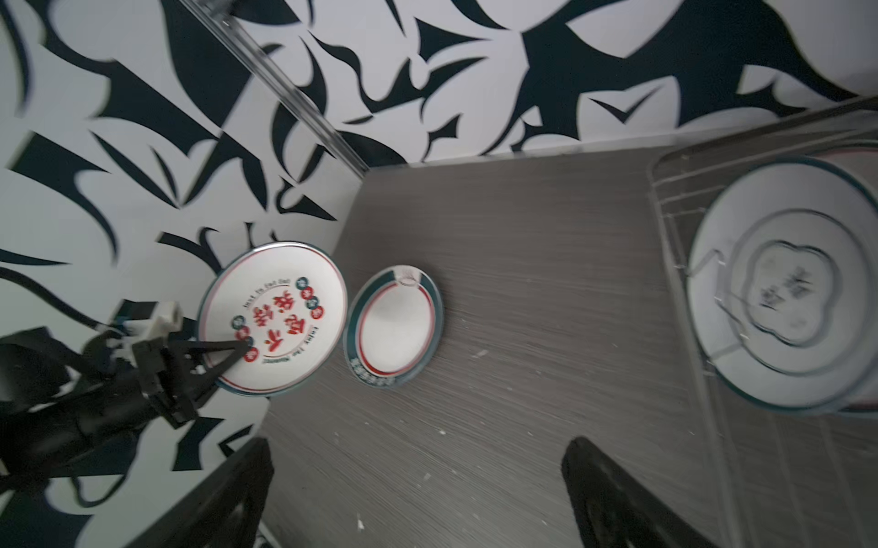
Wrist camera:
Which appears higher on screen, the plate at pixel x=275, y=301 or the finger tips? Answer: the plate at pixel x=275, y=301
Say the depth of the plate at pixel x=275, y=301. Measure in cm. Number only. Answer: 42
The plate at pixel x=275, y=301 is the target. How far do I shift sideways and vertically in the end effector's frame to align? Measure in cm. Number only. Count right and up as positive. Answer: [-19, -13]
